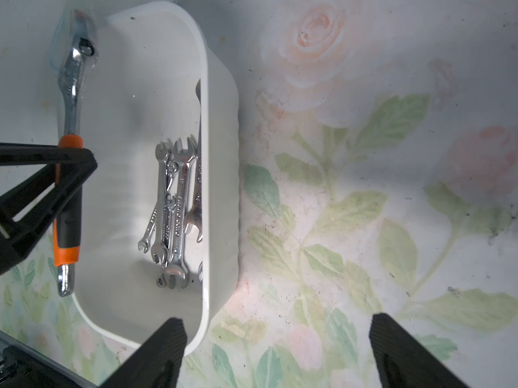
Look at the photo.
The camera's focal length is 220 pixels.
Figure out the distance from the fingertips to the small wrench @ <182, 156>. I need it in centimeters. 18.5 centimeters
